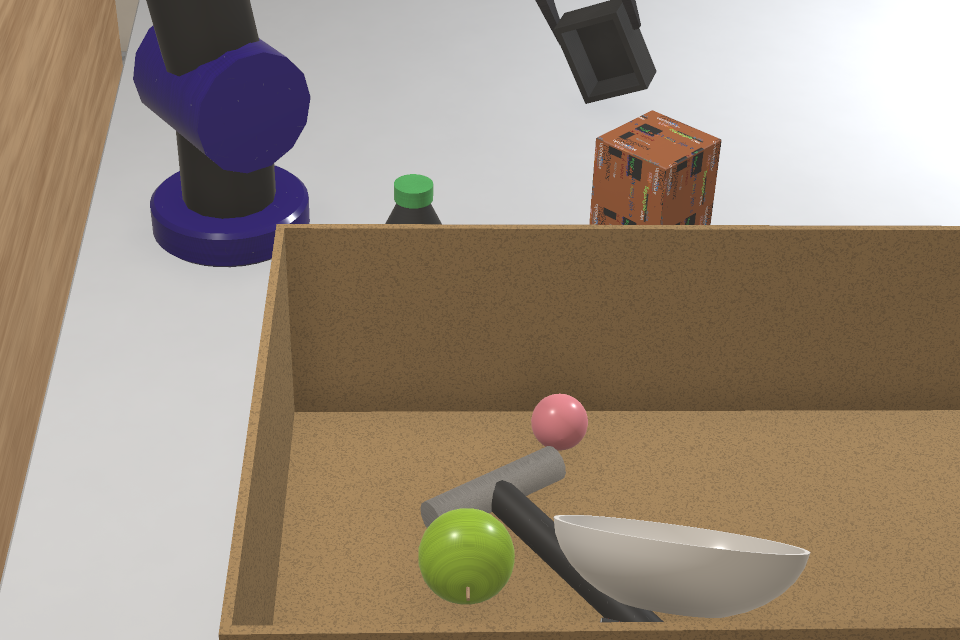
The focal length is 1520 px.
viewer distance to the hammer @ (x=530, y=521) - 104.9 cm.
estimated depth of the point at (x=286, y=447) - 110.4 cm.
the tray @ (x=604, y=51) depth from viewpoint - 161.6 cm.
